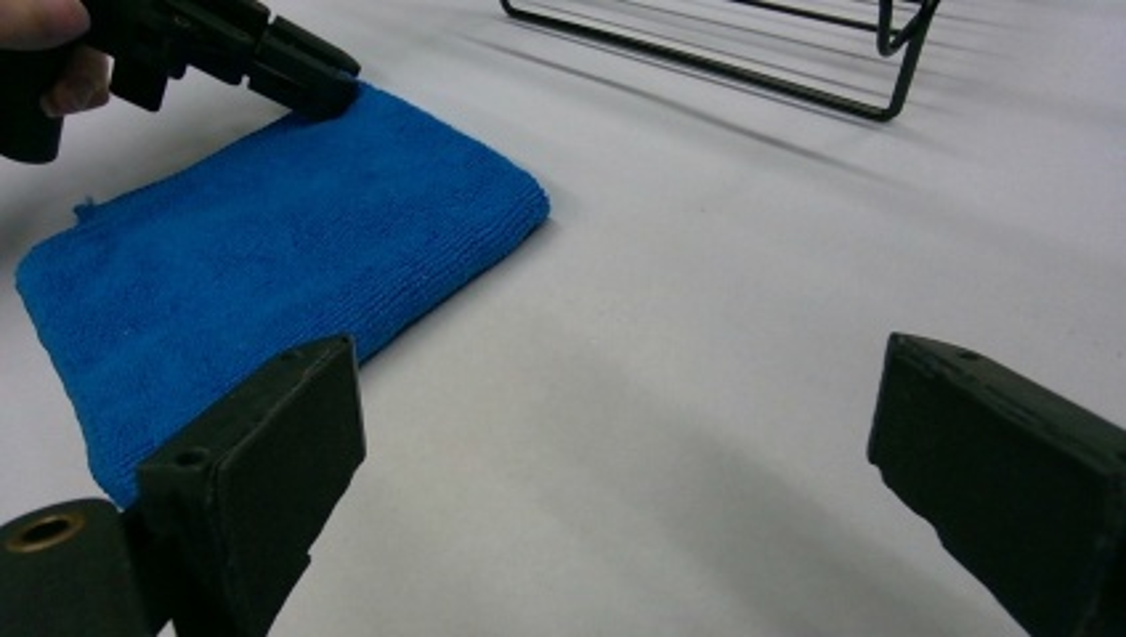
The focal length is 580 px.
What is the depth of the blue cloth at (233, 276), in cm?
19.6
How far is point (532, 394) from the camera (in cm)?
16.6
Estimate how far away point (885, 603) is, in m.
0.119
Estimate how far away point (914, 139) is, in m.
0.191
